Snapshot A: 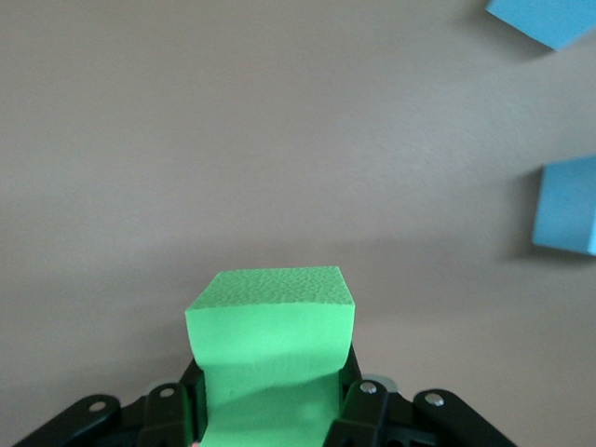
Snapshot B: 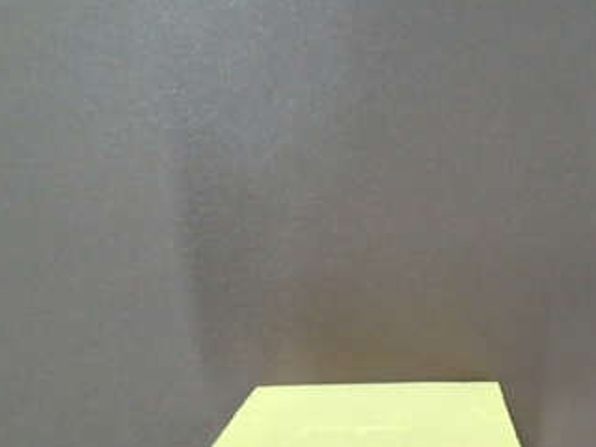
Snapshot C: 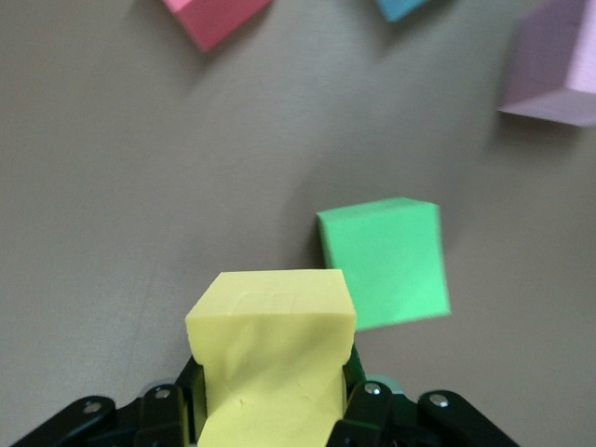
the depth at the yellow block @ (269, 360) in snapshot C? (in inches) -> 5.1 inches.
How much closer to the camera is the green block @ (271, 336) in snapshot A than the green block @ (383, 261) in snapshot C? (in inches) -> 2.6 inches.
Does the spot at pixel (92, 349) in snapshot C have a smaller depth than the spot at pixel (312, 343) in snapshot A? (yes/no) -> No.
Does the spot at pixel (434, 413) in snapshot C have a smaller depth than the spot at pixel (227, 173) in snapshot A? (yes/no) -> Yes.
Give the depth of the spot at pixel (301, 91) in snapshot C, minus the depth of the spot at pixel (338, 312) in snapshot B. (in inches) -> 2.0 inches.
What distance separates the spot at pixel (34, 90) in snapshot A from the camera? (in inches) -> 11.1 inches.
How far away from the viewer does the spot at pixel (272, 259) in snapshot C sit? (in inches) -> 9.9 inches.
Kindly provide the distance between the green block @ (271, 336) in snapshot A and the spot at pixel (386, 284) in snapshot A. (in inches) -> 6.7 inches.
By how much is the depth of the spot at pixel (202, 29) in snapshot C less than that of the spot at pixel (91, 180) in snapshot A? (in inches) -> 3.3 inches.
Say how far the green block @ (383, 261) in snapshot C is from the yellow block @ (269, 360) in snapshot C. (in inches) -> 3.5 inches.
